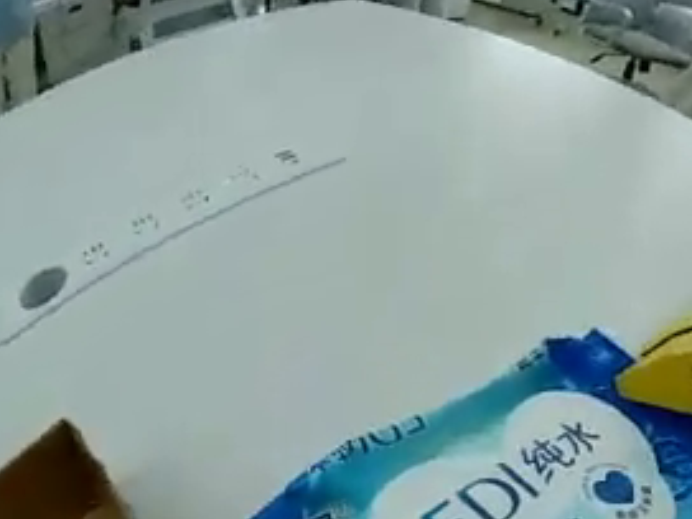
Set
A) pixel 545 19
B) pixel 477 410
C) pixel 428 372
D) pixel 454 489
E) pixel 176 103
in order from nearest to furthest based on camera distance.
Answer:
pixel 454 489
pixel 477 410
pixel 428 372
pixel 176 103
pixel 545 19

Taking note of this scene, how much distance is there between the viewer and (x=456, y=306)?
0.968 feet

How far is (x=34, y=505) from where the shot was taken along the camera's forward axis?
183 millimetres

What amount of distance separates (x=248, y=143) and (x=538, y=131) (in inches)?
10.42

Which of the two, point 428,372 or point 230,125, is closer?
point 428,372

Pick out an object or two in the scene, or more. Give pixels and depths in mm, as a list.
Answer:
- white table (398, 153): 441 mm

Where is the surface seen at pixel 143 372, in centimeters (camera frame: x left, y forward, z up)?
(11.1, 27.3, -5.3)

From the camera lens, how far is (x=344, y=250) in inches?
13.38

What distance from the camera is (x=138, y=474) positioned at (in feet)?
0.74

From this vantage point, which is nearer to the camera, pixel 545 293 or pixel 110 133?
pixel 545 293

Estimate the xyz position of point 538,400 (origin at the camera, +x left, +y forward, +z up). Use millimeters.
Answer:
(-69, 179, -50)

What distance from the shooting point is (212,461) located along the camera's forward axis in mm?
228

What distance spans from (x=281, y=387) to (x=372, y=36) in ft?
2.06

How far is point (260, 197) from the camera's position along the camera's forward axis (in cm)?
39.7

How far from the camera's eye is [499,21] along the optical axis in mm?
3745

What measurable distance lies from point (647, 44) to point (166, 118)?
7.682ft

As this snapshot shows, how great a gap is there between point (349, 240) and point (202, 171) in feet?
0.55

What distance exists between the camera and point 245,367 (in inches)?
10.61
